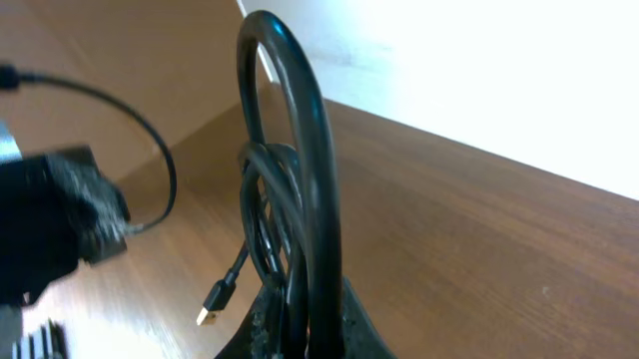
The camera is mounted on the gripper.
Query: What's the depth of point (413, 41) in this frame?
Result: approximately 56.3 centimeters
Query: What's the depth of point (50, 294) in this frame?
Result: approximately 63.9 centimeters
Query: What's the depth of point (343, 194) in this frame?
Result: approximately 60.9 centimeters
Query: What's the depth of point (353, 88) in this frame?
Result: approximately 77.4 centimeters
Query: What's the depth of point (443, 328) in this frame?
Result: approximately 39.6 centimeters
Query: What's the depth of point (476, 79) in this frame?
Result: approximately 51.7 centimeters
